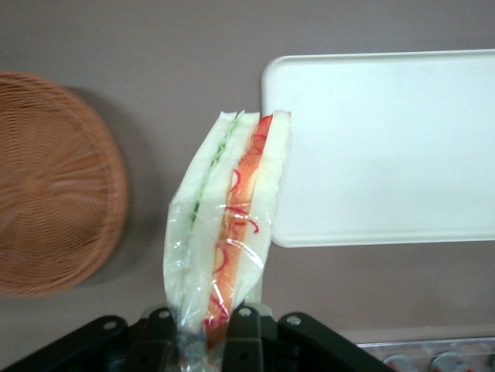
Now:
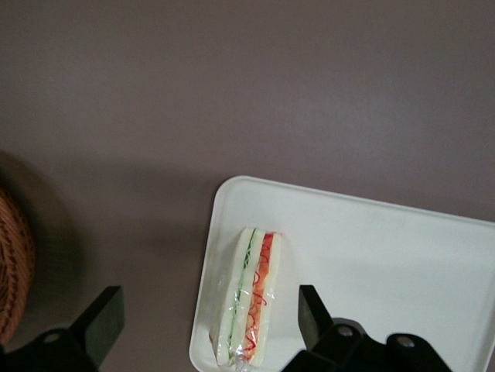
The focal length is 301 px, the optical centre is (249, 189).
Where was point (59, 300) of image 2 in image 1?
[144, 210]
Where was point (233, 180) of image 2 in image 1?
[273, 67]
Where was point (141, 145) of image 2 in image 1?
[189, 54]
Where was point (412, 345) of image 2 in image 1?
on the gripper
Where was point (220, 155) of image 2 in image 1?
[257, 48]
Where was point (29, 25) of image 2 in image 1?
out of view
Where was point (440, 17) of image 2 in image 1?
out of view
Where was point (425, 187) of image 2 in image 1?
[440, 36]
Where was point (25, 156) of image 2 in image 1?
[92, 87]
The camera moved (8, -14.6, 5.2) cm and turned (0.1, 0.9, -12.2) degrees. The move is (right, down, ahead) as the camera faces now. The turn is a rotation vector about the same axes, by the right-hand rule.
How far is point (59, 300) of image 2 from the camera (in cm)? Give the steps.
In image 1: (144, 210)
Lens distortion: small
Corrected for the turn = (144, 210) rotated by (-0.1, -0.9, 12.2) degrees = (137, 187)
Parallax in y = 187 − 300 = -113 px
Pixels from centre = 187 − 189 = -2 px
Depth = (focal length × move down − pixels from centre × move ahead) ÷ parallax = (301 × (-14.6) − (-2) × 5.2) ÷ (-113) = (-4394.6 − (-10.4)) ÷ (-113) = -4384.2 ÷ (-113) = 38.8 cm
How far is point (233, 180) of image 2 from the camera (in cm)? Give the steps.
In image 1: (273, 67)
Lens distortion: small
Corrected for the turn = (273, 67) rotated by (-0.1, -0.9, 12.2) degrees = (293, 75)
Parallax in y = 75 − 180 = -105 px
Pixels from centre = 75 − 189 = -114 px
Depth = (focal length × move down − pixels from centre × move ahead) ÷ parallax = (301 × (-14.6) − (-114) × 5.2) ÷ (-105) = (-4394.6 − (-592.8)) ÷ (-105) = -3801.8 ÷ (-105) = 36.2 cm
